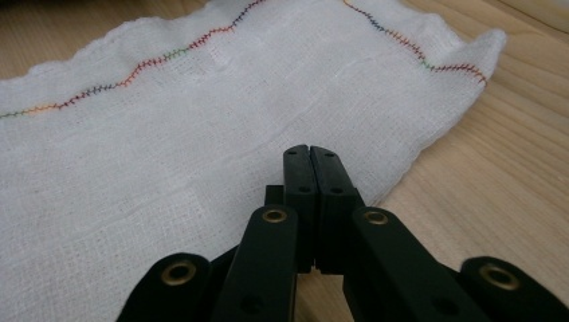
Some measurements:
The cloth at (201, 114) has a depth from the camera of 5.0 inches.
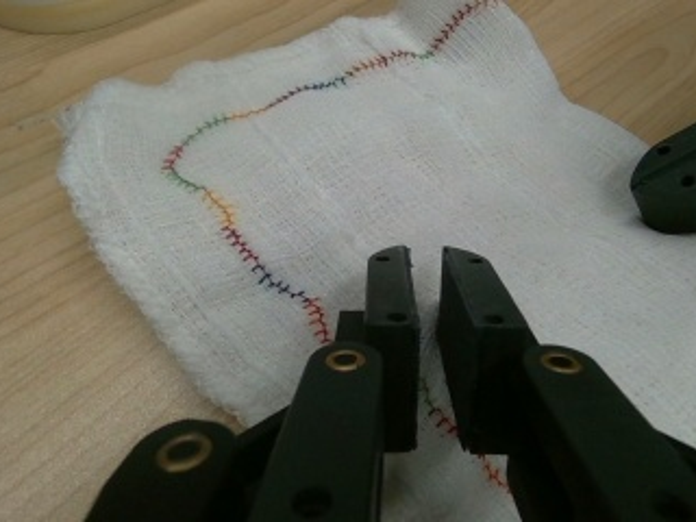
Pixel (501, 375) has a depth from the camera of 2.7 inches.
